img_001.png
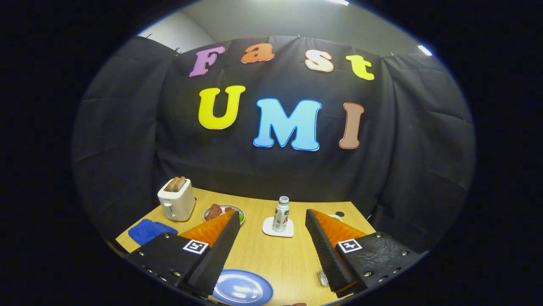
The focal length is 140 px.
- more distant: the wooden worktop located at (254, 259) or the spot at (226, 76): spot at (226, 76)
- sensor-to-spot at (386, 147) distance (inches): 25.3
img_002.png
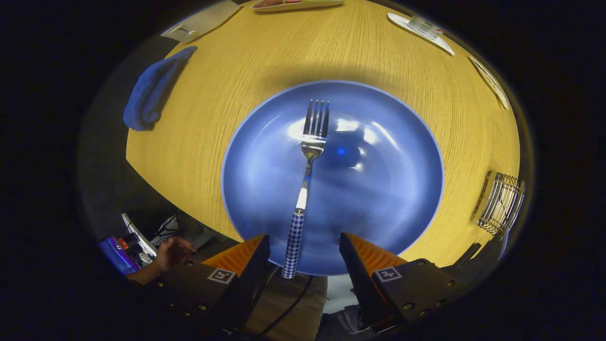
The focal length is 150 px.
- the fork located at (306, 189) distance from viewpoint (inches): 5.6
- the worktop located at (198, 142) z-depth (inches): 6.6
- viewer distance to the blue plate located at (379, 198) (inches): 5.7
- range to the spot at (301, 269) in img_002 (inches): 5.5
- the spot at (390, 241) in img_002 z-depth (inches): 5.4
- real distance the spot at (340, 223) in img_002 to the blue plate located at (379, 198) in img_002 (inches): 1.9
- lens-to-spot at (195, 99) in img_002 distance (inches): 6.1
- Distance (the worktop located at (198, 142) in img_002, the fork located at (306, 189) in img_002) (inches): 6.5
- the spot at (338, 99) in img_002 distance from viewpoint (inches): 4.6
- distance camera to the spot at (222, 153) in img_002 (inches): 6.5
